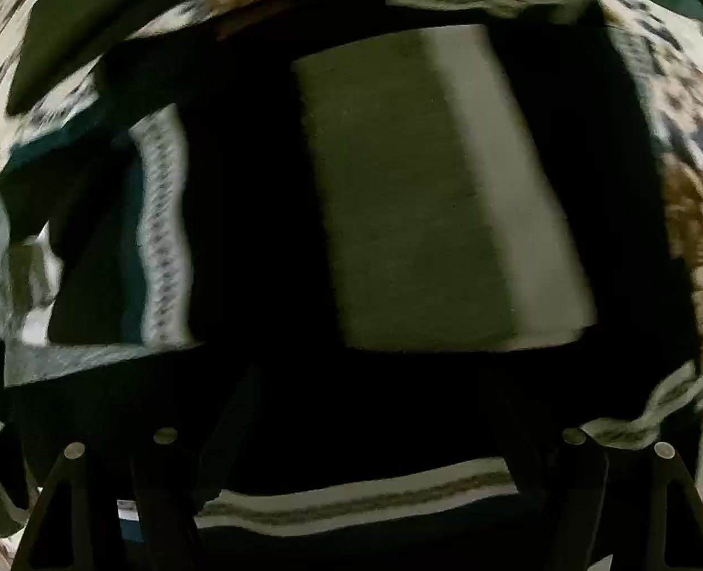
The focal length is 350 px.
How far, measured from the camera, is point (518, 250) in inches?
4.46

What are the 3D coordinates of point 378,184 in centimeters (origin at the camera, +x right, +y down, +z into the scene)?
(1.0, -3.7, 12.3)

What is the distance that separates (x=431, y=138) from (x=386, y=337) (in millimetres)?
75

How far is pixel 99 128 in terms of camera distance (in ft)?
0.452

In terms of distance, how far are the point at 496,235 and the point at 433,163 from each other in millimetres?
35

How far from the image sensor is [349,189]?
4.89 inches

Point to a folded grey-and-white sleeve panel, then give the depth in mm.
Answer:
[427, 195], 119 mm

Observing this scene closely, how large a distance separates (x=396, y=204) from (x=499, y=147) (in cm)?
4.7

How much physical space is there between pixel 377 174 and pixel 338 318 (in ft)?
0.178

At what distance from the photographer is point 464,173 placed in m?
0.118

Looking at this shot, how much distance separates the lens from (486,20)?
119 mm

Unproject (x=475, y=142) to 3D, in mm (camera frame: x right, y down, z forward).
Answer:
(47, -54, 118)

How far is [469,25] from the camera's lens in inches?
4.73

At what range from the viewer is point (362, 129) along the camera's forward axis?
0.410 ft

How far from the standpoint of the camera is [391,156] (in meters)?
0.122
